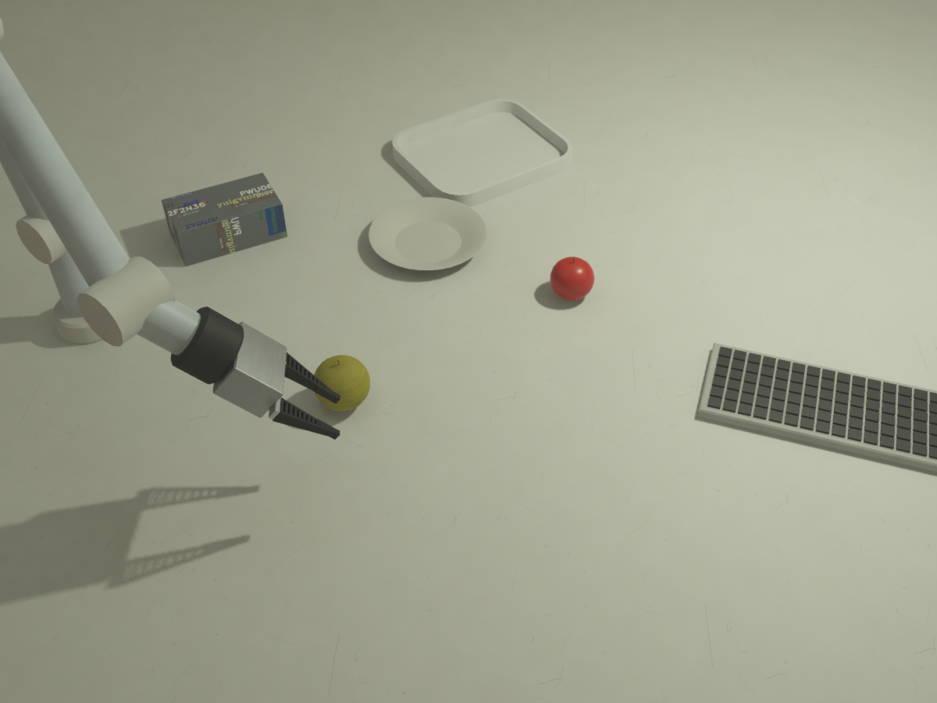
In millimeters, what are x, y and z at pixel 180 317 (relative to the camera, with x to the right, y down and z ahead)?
(-292, -34, 1030)

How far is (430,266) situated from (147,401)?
0.44 metres

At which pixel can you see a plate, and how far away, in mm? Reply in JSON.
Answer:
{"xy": [428, 233], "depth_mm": 1549}

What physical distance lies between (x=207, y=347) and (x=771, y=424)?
687mm

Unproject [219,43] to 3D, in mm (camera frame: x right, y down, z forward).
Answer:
(-487, -601, 1984)

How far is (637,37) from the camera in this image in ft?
6.57

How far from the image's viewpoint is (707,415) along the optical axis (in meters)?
1.28

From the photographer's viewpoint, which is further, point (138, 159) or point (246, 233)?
point (138, 159)

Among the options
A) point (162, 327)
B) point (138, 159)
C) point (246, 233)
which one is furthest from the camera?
point (138, 159)

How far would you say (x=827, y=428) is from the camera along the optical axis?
1252 millimetres

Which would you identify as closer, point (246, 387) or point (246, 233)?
point (246, 387)

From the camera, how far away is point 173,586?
1.11 meters

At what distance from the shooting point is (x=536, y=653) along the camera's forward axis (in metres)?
1.05

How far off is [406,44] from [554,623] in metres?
1.28

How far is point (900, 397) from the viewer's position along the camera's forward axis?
50.77 inches

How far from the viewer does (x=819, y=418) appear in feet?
4.15

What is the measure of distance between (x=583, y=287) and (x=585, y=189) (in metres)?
0.28

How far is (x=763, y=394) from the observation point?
1.29m
